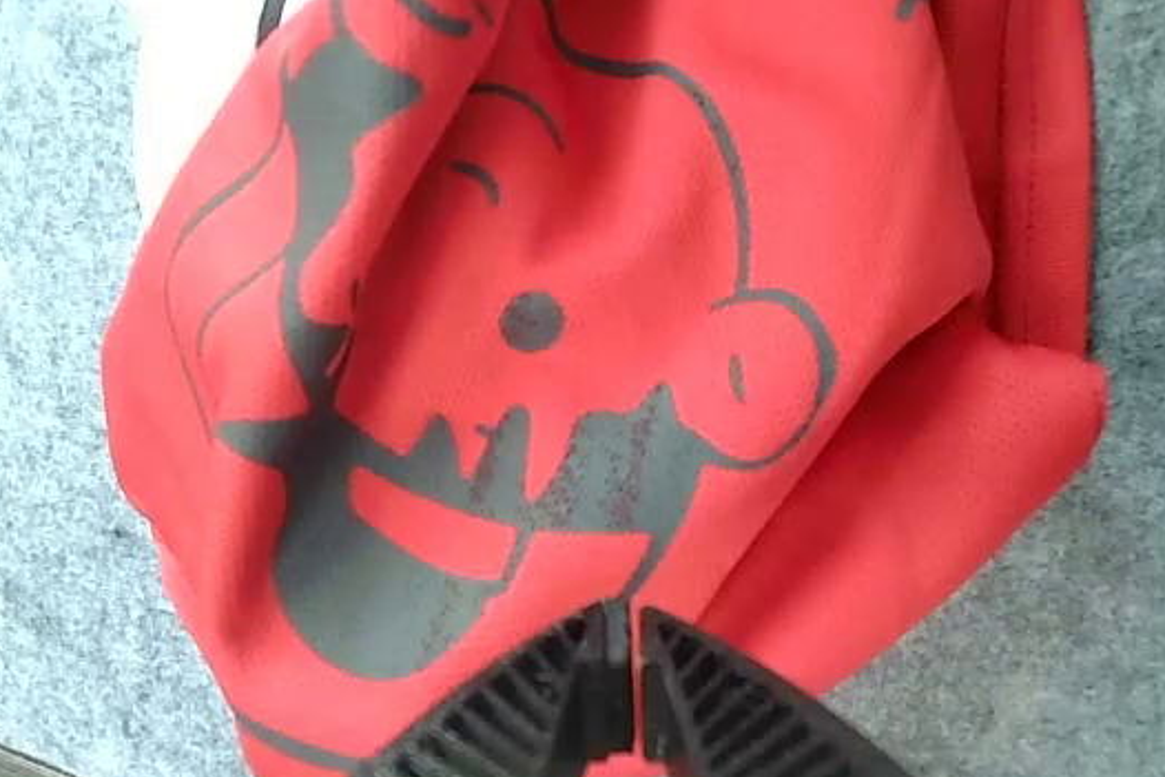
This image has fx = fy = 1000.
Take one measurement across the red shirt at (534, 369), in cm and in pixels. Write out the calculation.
Physical size ≈ 18.5 cm
Endpoints: (102, 369), (1101, 369)
Apparent size = 1101 - 102 = 999 px
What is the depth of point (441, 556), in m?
0.16
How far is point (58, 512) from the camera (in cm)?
28.2
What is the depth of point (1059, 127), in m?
0.19
